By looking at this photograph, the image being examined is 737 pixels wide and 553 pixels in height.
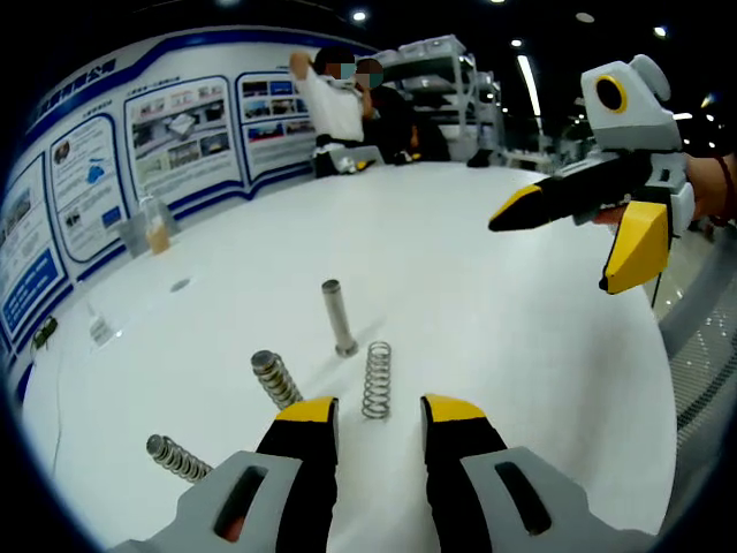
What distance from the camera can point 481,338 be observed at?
0.556ft

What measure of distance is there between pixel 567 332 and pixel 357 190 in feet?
2.24

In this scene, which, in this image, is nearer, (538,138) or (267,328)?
(267,328)

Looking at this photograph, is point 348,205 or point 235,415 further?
point 348,205

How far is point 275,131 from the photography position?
185.9cm

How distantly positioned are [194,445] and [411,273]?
0.26 meters

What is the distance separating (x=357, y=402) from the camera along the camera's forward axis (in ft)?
0.45

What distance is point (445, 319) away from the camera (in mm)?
193

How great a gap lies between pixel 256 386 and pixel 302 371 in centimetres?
3.7

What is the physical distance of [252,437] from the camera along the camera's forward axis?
11.5 cm

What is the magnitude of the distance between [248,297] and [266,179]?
2.18 meters

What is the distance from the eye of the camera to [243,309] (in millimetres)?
234

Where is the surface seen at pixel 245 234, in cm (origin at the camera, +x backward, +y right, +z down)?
(-47.1, -27.8, -10.4)

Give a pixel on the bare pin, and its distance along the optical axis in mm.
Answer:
(339, 317), 154 mm

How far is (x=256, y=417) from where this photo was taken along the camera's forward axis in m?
0.13

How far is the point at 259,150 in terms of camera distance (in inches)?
71.40

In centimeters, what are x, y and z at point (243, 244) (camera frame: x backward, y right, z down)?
(-41.4, -24.8, -7.2)

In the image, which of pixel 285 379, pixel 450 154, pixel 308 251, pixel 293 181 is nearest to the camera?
pixel 285 379
